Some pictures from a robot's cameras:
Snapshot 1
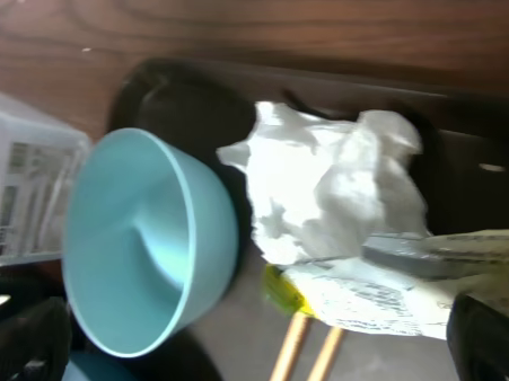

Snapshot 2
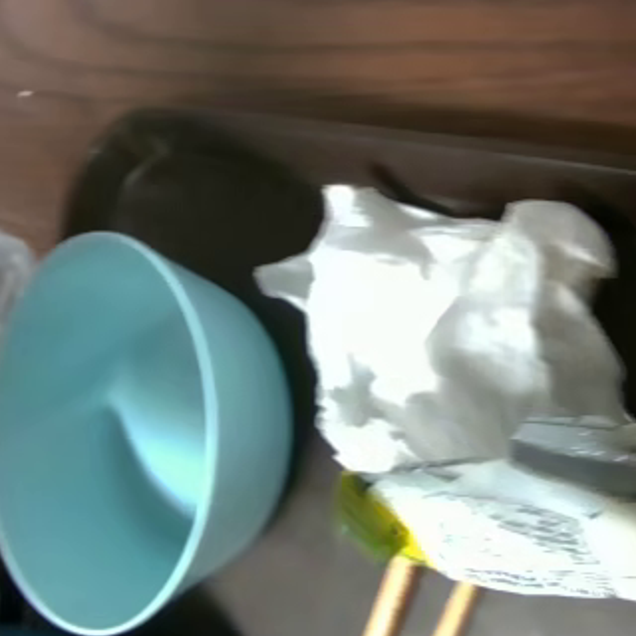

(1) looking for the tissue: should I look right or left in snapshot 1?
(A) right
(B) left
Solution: A
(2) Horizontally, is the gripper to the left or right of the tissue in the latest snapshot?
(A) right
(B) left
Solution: B
